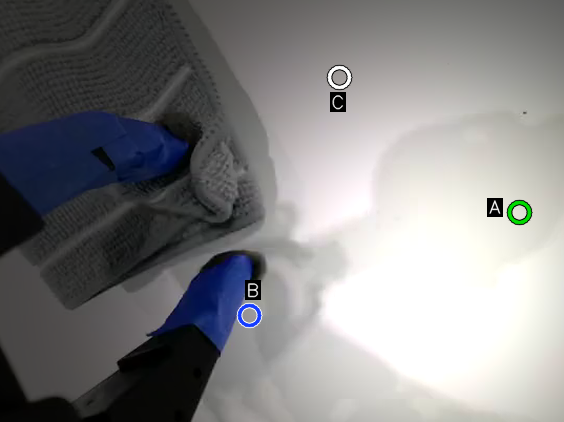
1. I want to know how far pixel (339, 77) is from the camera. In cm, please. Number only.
13.5
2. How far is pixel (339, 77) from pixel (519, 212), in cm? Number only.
6.6
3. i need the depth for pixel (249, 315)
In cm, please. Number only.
17.3
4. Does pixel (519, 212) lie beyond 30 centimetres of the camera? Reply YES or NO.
NO.
